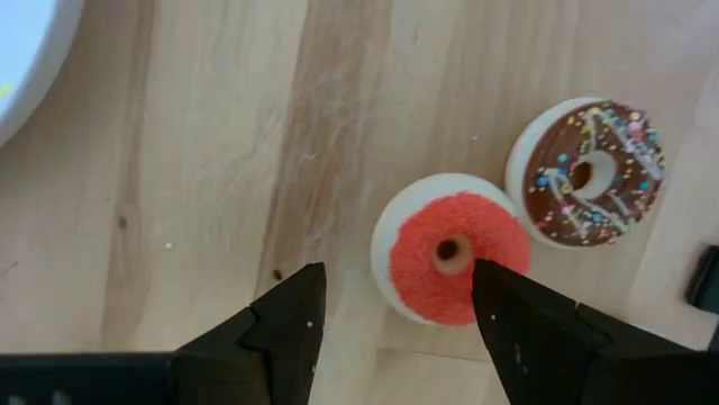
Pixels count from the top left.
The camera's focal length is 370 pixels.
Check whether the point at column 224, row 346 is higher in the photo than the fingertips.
No.
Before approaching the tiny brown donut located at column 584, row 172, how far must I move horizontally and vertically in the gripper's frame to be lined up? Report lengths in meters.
It's 0.065 meters to the right and 0.024 meters up.
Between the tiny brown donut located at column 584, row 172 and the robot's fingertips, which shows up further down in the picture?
The robot's fingertips are further down in the picture.
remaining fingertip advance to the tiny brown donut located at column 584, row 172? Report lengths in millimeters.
23 millimeters forward.
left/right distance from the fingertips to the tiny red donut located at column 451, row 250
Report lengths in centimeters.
Probably 1.7 centimeters to the right.
